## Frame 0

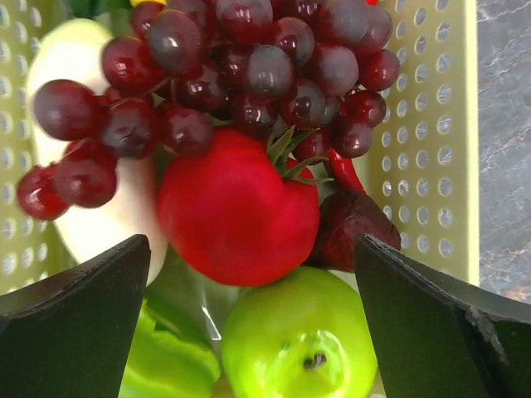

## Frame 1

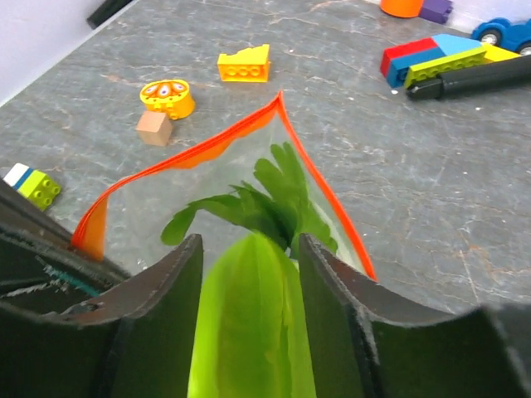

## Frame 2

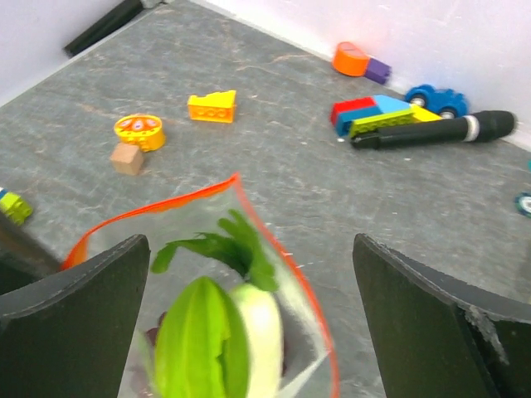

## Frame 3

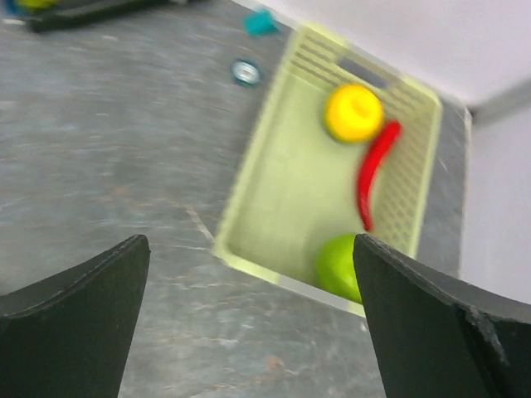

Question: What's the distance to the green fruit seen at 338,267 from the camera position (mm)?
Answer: 382 mm

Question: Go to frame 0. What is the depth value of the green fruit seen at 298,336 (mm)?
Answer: 157 mm

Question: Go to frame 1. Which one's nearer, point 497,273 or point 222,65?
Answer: Point 497,273

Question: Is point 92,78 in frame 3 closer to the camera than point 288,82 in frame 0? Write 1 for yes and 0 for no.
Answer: 0

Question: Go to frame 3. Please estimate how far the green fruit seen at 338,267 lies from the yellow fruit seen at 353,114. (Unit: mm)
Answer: 191 mm

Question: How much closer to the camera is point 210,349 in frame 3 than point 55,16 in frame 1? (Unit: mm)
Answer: 209 mm

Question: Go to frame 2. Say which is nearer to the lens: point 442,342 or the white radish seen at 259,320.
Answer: Point 442,342

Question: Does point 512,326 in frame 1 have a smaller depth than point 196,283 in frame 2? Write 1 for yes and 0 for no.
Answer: 1

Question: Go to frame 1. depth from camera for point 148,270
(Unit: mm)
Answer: 101 mm

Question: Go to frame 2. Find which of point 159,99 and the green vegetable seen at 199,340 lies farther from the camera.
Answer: Point 159,99

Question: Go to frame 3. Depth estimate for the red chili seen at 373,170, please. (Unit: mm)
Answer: 475 mm

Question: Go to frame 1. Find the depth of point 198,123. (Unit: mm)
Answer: 464 mm

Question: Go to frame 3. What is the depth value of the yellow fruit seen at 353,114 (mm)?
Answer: 446 mm

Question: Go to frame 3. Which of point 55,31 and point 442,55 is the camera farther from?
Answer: Point 442,55

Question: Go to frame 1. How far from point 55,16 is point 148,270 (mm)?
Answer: 672 mm

